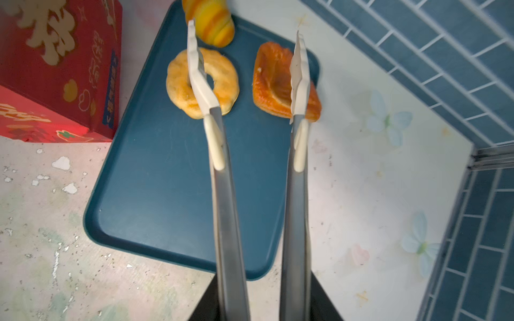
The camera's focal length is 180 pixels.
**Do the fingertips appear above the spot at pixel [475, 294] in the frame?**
Yes.

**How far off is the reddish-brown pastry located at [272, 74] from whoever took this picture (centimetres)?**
~28.4 centimetres.

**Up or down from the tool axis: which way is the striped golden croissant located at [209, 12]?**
Up.

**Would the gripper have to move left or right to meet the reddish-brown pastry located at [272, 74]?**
Right.

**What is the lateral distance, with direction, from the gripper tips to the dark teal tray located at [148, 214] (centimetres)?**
Left 16.1 centimetres.

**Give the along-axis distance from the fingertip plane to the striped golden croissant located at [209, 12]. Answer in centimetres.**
~27.0 centimetres.

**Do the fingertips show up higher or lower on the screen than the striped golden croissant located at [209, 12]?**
Lower.

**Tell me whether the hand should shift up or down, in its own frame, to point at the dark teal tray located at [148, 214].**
Down.

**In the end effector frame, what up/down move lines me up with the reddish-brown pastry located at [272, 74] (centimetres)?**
Up 8.3 centimetres.

